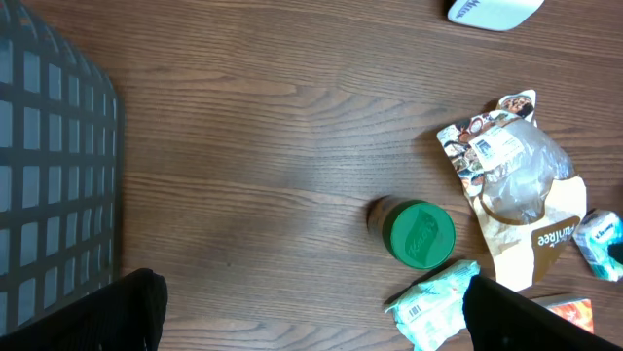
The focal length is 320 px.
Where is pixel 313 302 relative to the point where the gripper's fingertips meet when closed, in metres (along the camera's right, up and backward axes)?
(0.002, -0.118, -0.285)

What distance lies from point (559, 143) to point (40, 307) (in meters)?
0.549

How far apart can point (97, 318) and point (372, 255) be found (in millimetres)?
344

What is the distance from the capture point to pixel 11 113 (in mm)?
175

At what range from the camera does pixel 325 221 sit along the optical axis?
37.9 cm

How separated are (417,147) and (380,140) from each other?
4.7 centimetres

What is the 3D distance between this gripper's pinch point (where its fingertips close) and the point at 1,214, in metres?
0.187

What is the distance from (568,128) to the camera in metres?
0.403

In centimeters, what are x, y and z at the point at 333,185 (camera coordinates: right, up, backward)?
(2.4, -1.1, -37.9)

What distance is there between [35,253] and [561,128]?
54.8 cm

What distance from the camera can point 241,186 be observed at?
369 millimetres

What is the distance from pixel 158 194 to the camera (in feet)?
1.186

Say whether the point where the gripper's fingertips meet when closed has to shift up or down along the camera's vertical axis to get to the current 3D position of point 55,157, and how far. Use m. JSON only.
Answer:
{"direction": "up", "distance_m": 0.047}

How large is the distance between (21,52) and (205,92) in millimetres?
189

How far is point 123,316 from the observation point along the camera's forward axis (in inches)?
3.07

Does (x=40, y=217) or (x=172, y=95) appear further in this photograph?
(x=172, y=95)

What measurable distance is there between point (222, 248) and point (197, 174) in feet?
0.298

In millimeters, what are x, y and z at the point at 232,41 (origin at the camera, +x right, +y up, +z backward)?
(-94, 156, -365)

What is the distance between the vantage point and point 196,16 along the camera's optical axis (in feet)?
1.183

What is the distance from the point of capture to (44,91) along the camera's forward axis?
201mm

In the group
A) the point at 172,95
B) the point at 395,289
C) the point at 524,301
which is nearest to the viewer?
the point at 524,301

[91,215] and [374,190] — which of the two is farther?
[374,190]

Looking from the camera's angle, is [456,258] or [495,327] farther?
[456,258]

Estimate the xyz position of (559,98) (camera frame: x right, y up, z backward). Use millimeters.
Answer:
(316, 99, -401)

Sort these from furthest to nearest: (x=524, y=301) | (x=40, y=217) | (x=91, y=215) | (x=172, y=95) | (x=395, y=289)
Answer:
(x=395, y=289), (x=172, y=95), (x=91, y=215), (x=40, y=217), (x=524, y=301)

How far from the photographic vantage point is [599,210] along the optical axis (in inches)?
15.90

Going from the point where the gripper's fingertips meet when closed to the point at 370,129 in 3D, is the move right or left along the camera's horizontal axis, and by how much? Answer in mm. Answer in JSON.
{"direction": "right", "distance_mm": 70}
